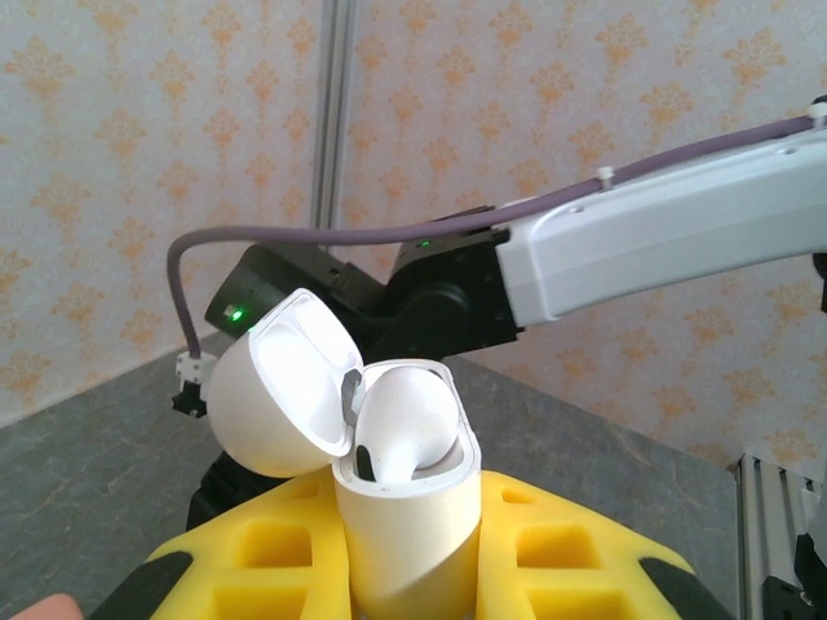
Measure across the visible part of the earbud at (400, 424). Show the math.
Actual size ≈ 1.4 cm
Edge pixels: (357, 424), (458, 424)
Size in the image = 458 − 357 = 101 px
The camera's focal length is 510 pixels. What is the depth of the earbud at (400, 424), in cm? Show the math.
Distance from the camera = focal length × actual size ÷ size in the image = 510 × 1.4 ÷ 101 = 7.1 cm
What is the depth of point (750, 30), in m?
0.540
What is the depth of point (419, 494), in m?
0.062
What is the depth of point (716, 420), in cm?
68.2
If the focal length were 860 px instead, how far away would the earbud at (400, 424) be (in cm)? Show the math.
Distance from the camera = focal length × actual size ÷ size in the image = 860 × 1.4 ÷ 101 = 11.9 cm
